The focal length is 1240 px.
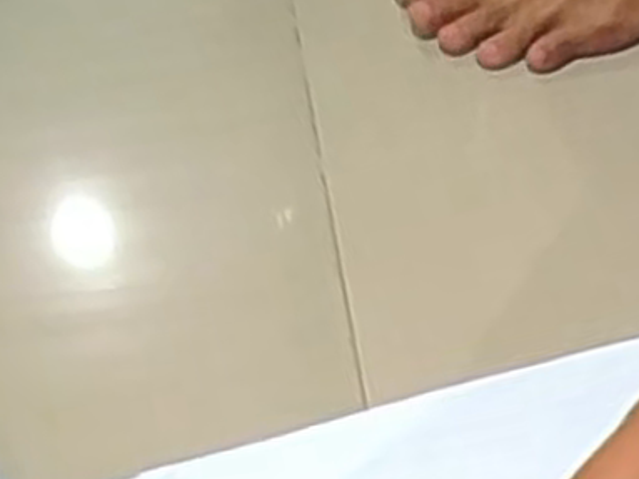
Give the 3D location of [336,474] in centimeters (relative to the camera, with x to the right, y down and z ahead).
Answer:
(0.6, 8.8, 47.6)

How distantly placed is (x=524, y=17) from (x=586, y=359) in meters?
0.20

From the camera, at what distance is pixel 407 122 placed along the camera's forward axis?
0.60 m

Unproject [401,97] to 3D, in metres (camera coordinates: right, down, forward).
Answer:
(0.041, -0.071, 0.614)

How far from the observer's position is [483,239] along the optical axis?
1.849 feet

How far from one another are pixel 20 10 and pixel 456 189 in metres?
0.29

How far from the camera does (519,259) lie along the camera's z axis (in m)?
0.56

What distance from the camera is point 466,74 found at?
0.63 meters

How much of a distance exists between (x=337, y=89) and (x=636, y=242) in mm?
162

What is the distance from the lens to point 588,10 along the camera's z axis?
62.1cm

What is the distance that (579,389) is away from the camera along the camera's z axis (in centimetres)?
50.0

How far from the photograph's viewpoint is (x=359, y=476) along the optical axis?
476 millimetres

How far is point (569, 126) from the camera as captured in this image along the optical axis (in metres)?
0.60

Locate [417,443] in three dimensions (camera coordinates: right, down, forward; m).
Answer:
(0.038, 0.077, 0.484)

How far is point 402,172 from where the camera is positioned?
585mm
